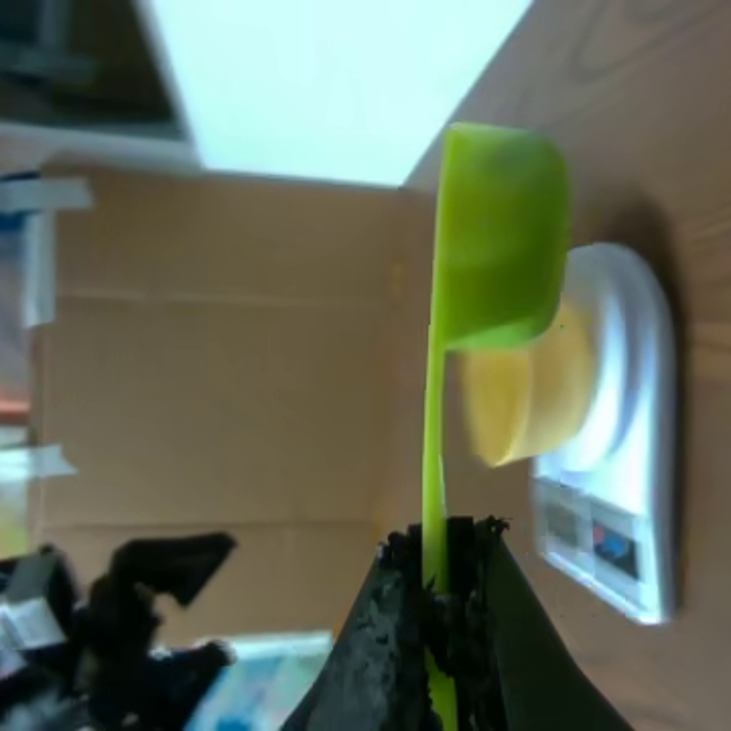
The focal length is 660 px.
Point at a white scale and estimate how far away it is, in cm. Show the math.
Location: (604, 478)
Edge pixels: (605, 244), (605, 600)
Apparent size = 600 − 244 = 356 px
Actual size ≈ 21.9 cm
Distance from the camera = focal length × actual size ÷ apparent size = 660 × 21.9 ÷ 356 = 40.6 cm
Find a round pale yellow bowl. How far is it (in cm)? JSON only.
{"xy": [526, 384], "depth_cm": 36.5}
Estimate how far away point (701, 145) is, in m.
0.353
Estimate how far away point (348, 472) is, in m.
1.179
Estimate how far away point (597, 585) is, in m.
0.419
